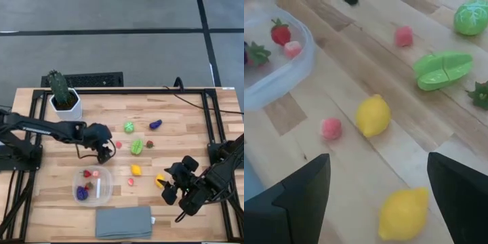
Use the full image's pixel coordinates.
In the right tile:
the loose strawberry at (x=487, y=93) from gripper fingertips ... 21 cm
